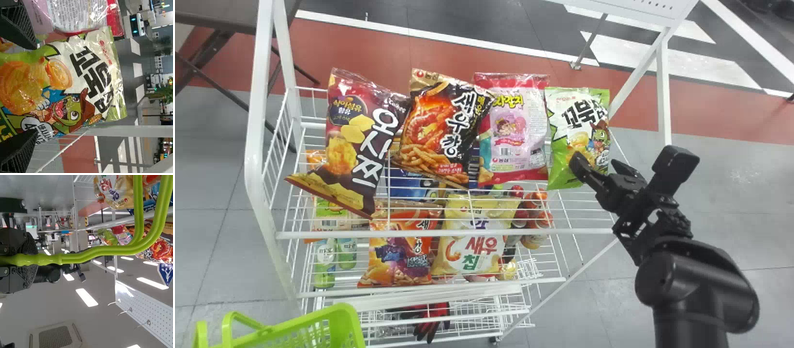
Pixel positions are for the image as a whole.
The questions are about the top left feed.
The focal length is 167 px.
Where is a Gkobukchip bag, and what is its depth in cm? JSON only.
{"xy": [73, 69], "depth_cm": 24.0}
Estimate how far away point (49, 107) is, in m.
0.223
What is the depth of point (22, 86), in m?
0.206
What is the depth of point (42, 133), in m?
0.227
